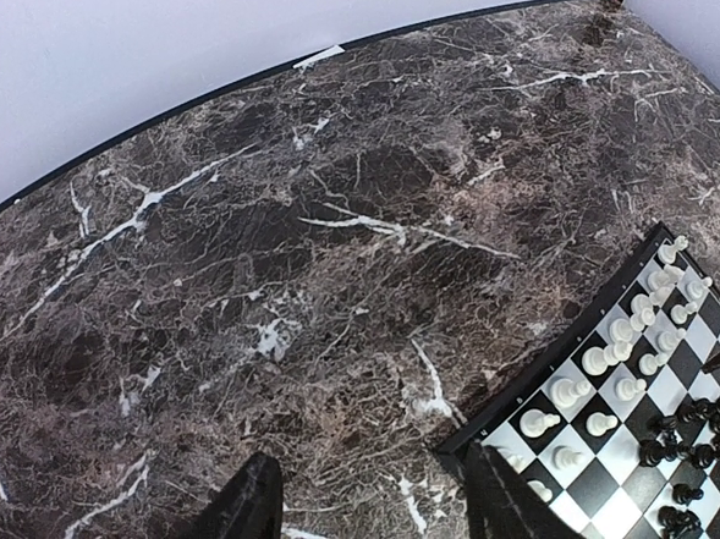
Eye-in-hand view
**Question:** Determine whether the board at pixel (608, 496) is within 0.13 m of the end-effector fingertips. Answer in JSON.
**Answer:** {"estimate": false}

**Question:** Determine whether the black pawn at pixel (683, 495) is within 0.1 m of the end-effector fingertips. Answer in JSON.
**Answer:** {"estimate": false}

